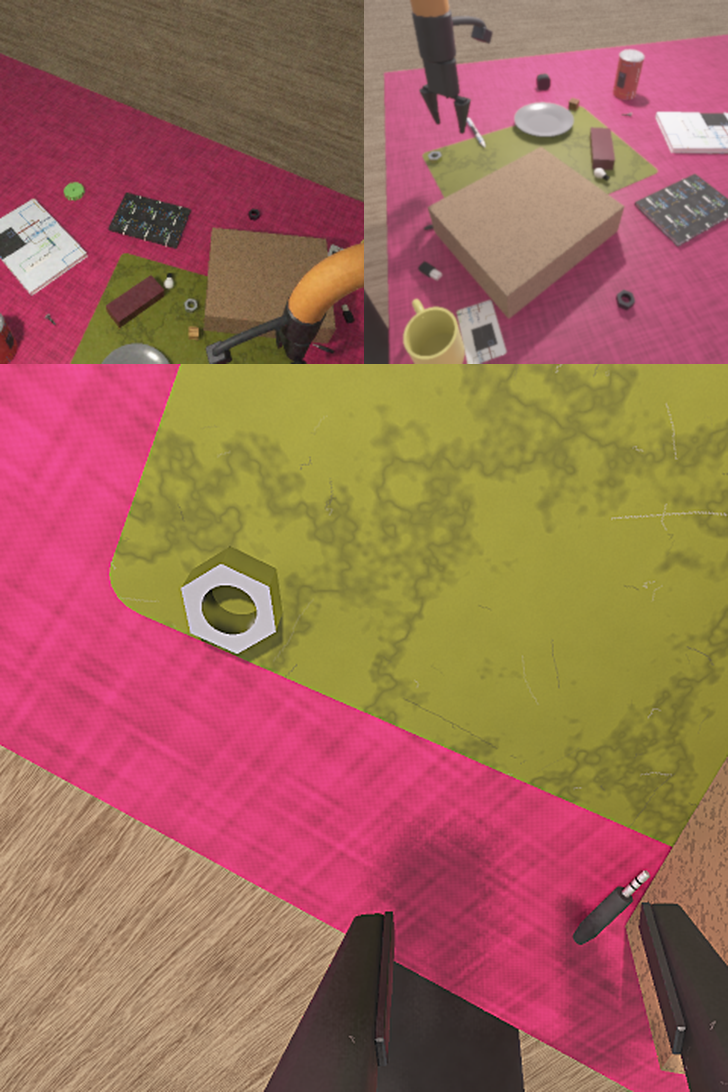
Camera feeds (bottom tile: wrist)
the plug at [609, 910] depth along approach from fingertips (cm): 12.2
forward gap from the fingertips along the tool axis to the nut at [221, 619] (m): 0.117
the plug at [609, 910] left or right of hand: right
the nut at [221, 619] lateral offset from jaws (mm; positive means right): -83
